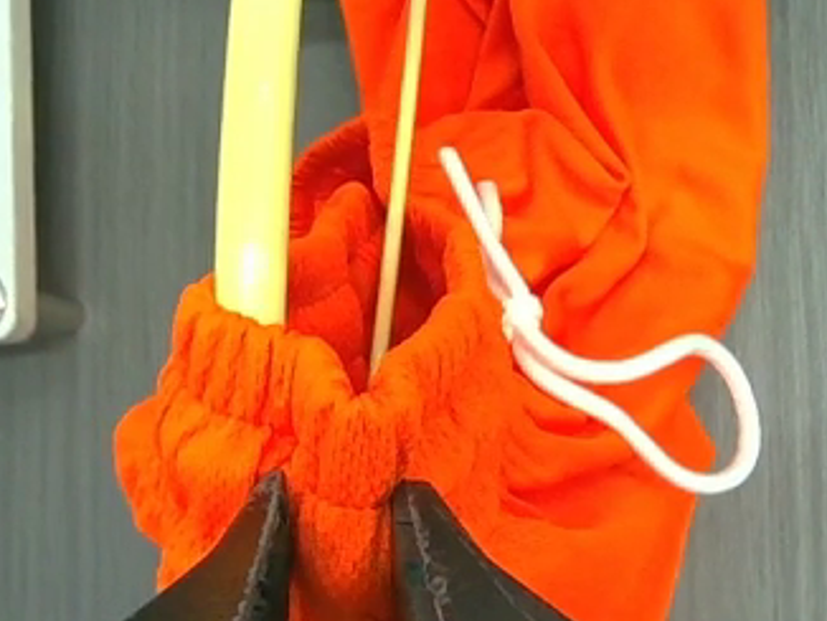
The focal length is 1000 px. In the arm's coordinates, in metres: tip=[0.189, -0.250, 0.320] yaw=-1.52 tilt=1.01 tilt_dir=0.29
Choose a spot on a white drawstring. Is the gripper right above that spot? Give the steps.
White drawstring: pixel (549, 363)
Where the gripper would land: (350, 492)
Offset right in the image ≈ 0.008 m
Offset up in the image ≈ 0.032 m
Image right, in the arm's axes = (cos(yaw), sin(yaw)) = (cos(-1.52), sin(-1.52)) = (0.051, -0.999)
Image up, in the arm's axes = (-sin(yaw), cos(yaw)) = (0.999, 0.051)
Move = offset right × image right + offset up × image up = 0.008 × (0.051, -0.999) + 0.032 × (0.999, 0.051) = (0.032, -0.006) m
Goal = tip + move = (0.189, -0.250) + (0.032, -0.006) = (0.221, -0.256) m
Distance to move = √(0.032² + (-0.006)²) = 0.033 m
Lined up (within 0.02 m)? 0.033 ≥ 0.02, so no
